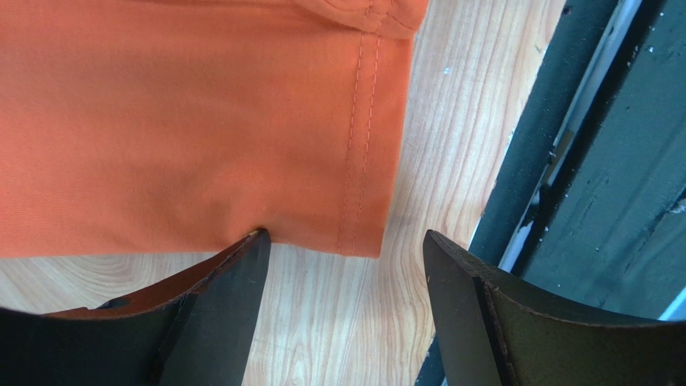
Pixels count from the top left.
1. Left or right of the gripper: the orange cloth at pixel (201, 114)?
left
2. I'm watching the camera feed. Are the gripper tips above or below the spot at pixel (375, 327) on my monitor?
above
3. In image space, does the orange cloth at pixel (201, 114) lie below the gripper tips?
no
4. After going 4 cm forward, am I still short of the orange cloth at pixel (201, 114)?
no
